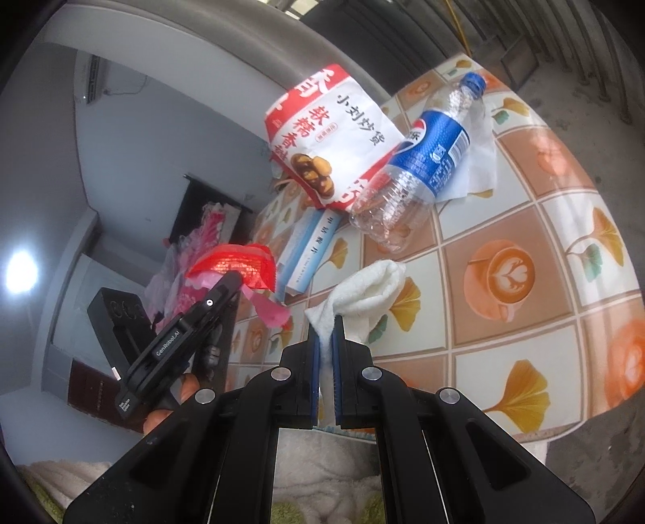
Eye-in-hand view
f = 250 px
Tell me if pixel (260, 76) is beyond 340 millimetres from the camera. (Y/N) Y
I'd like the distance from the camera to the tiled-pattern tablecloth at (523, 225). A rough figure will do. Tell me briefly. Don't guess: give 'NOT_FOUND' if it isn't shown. The tiled-pattern tablecloth at (523, 225) sits about 144 millimetres away.
